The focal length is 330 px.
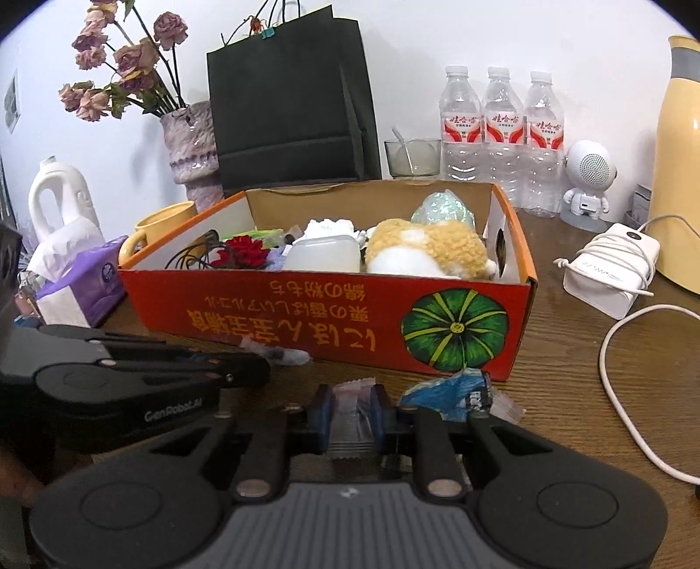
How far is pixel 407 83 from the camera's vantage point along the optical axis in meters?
0.411

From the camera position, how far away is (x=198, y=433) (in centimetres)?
7.6

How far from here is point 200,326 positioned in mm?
242

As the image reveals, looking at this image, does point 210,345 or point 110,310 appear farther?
point 110,310

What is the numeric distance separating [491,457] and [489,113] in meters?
0.458

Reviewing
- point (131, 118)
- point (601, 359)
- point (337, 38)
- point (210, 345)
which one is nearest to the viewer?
point (601, 359)

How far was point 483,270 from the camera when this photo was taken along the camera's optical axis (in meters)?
0.247

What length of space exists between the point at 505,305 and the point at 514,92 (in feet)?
1.295

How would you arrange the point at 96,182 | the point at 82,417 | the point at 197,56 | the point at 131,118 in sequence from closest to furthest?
the point at 82,417
the point at 197,56
the point at 131,118
the point at 96,182

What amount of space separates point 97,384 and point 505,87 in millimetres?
528

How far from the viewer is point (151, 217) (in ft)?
1.335

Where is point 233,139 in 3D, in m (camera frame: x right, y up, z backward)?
(-0.192, 0.288, -0.452)

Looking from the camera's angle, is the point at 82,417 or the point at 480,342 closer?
the point at 82,417

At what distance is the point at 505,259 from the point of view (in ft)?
0.727

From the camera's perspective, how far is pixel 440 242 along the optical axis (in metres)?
0.238

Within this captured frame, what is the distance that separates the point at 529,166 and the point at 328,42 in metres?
0.327

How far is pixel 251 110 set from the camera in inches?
16.31

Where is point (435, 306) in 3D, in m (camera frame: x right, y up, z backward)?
(0.044, 0.005, -0.164)

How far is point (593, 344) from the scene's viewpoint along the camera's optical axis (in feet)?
0.636

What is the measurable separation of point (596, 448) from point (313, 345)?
187 millimetres

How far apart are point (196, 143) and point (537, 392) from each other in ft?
2.005

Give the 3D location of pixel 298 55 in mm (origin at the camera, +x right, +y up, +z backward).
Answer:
(-73, 361, -342)
